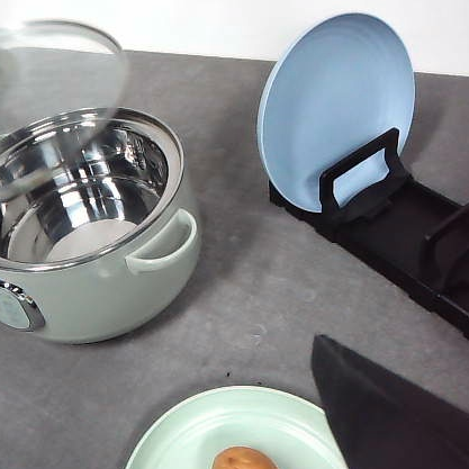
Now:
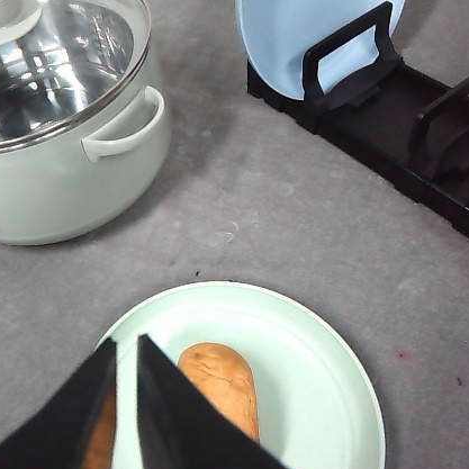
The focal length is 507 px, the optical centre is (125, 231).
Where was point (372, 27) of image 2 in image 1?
[381, 150]
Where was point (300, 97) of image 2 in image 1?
[318, 209]
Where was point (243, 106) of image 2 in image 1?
[266, 213]
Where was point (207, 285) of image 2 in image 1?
[239, 388]
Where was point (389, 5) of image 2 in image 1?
[396, 131]
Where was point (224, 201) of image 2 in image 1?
[251, 305]
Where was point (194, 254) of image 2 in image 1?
[224, 355]
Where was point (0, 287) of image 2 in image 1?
[46, 382]
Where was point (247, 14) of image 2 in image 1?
[268, 142]
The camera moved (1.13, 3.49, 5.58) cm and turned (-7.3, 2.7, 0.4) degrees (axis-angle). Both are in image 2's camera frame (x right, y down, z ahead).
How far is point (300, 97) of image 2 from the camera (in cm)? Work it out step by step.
Match in image 1: (318, 209)
Lens distortion: small
Corrected for the turn = (318, 209) rotated by (7.3, -2.7, -0.4) degrees = (293, 143)
Shift in y = 143 - 97 = 46 px
Pixels from centre = 143 - 231 = -88 px
Depth = (focal length * move down - pixels from centre * move ahead) / shift = (507 * 3.49 - (-88) * 5.58) / 46 = (1769.43 - (-491.04)) / 46 = 2260.47 / 46 = 49.1 cm
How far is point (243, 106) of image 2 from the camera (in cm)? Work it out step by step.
Match in image 1: (266, 213)
Lens distortion: small
Corrected for the turn = (266, 213) rotated by (7.3, -2.7, -0.4) degrees = (242, 147)
Shift in y = 147 - 106 = 41 px
Pixels from centre = 147 - 231 = -84 px
Depth = (focal length * move down - pixels from centre * move ahead) / shift = (507 * 3.49 - (-84) * 5.58) / 41 = (1769.43 - (-468.72)) / 41 = 2238.15 / 41 = 54.6 cm
